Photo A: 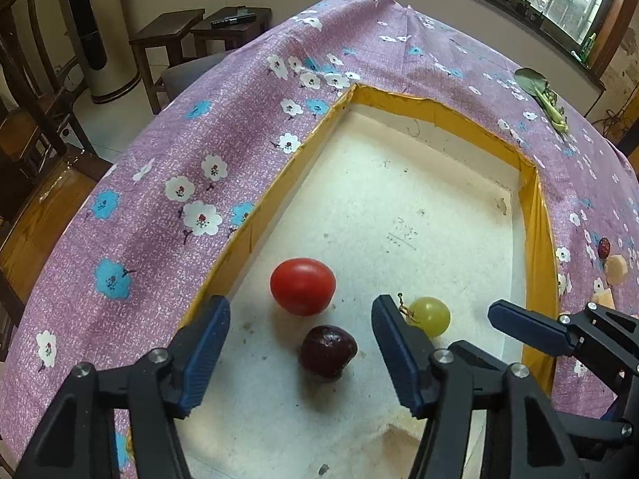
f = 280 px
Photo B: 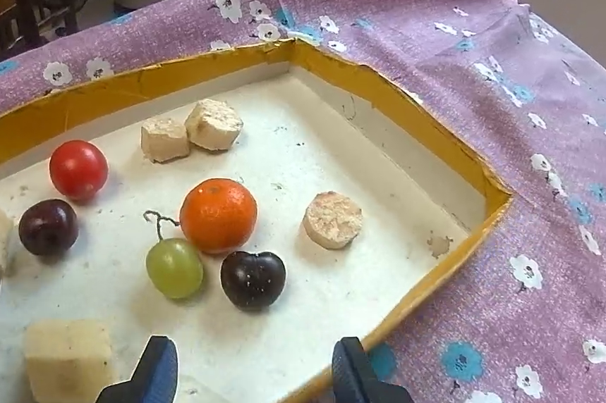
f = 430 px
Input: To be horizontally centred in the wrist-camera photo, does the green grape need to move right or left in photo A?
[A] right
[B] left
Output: [B]
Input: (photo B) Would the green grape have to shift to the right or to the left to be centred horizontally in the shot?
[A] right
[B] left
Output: [A]
